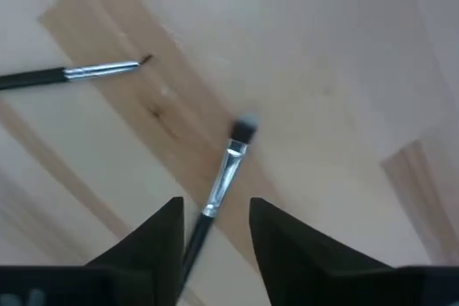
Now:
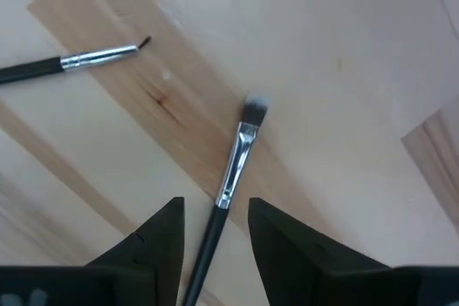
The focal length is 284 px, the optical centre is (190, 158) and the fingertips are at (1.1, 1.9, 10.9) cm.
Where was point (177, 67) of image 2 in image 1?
[175, 84]
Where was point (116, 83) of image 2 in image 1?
[116, 95]
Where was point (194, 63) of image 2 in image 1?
[190, 81]
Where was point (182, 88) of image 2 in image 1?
[178, 103]
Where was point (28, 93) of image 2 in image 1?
[33, 99]
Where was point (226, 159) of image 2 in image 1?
[216, 170]
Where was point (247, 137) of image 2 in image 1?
[236, 153]
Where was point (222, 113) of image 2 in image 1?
[214, 128]
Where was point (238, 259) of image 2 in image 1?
[222, 262]
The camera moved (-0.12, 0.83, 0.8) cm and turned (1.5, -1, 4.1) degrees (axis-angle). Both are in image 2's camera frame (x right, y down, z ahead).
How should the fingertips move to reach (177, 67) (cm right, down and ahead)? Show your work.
In image 1: (175, 84)
Lens distortion: small
With the camera's turn undone = (175, 84) rotated by (-1.5, 1, -4.1) degrees = (175, 93)
Disparity in y = 93 − 67 = 26 px
Pixels from centre = 93 − 158 = -65 px
Depth = (focal length × move down − pixels from centre × move ahead) ÷ disparity = (284 × 0.83 − (-65) × 0.8) ÷ 26 = (235.72 − (-52)) ÷ 26 = 287.72 ÷ 26 = 11.1 cm
Right of the camera = (x − centre x) × depth ÷ focal length = (177 − 190) × 11.1 ÷ 284 = -0.5 cm
Down from the camera = (y − centre y) × depth ÷ focal length = (67 − 158) × 11.1 ÷ 284 = -3.6 cm
From the fingertips = (right, down, depth) − fingertips = (-0.5, -3.6, 11.1) − (1.1, 1.9, 10.9) = (-1.6, -5.5, 0.2) cm
Would closing now pinch that exact spot? no
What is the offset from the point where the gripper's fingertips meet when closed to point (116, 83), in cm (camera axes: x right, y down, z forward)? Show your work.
In image 1: (116, 95)
Lens distortion: small
With the camera's turn undone = (116, 95) rotated by (-1.5, 1, -4.1) degrees = (118, 108)
Disparity in y = 108 − 83 = 25 px
Pixels from centre = 108 − 158 = -50 px
Depth = (focal length × move down − pixels from centre × move ahead) ÷ disparity = (284 × 0.83 − (-50) × 0.8) ÷ 25 = (235.72 − (-40)) ÷ 25 = 275.72 ÷ 25 = 11.0 cm
Right of the camera = (x − centre x) × depth ÷ focal length = (116 − 190) × 11.0 ÷ 284 = -2.9 cm
Down from the camera = (y − centre y) × depth ÷ focal length = (83 − 158) × 11.0 ÷ 284 = -2.9 cm
From the fingertips = (right, down, depth) − fingertips = (-2.9, -2.9, 11.0) − (1.1, 1.9, 10.9) = (-4.0, -4.8, 0.1) cm
Would closing now pinch that exact spot? no
